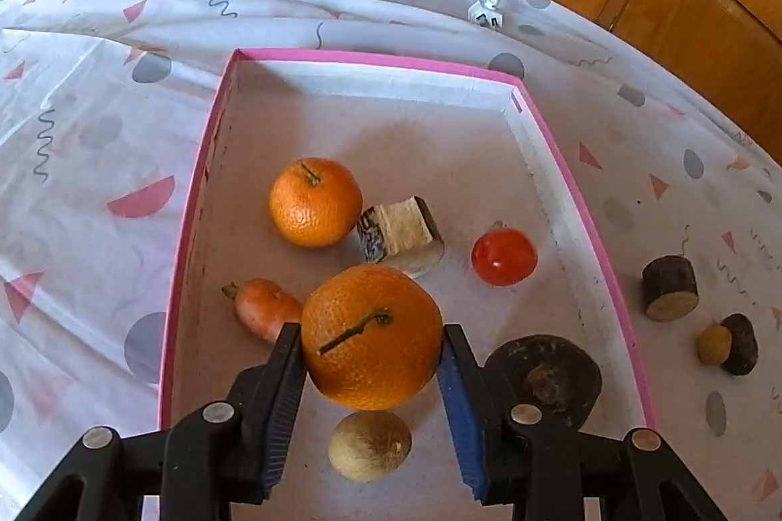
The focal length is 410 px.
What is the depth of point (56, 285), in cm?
15.1
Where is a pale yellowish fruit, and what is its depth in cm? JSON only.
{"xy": [370, 444], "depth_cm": 12.1}
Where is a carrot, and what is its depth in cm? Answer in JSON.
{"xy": [266, 307], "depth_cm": 14.6}
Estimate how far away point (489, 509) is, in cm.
13.1
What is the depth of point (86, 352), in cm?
13.9
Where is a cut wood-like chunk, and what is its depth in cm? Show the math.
Pixel: (400, 230)
Opposite edges: (362, 250), (437, 229)
Apparent span = sqrt((437 - 362)^2 + (250 - 229)^2) = 78 px
Physical span: about 3.2 cm
Depth = focal length * physical span / apparent span = 410 * 3.2 / 78 = 16.8 cm
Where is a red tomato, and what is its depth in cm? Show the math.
Pixel: (504, 257)
Opposite edges: (477, 277), (528, 238)
Apparent span = sqrt((528 - 477)^2 + (277 - 238)^2) = 64 px
Physical span: about 2.9 cm
Depth = focal length * physical span / apparent span = 410 * 2.9 / 64 = 18.6 cm
